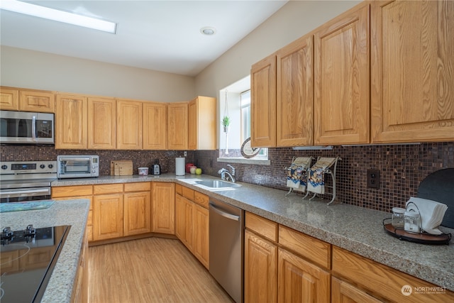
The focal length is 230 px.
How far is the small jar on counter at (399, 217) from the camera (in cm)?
112.6
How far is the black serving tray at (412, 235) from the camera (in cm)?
97.8
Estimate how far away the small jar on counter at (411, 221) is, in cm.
103.5
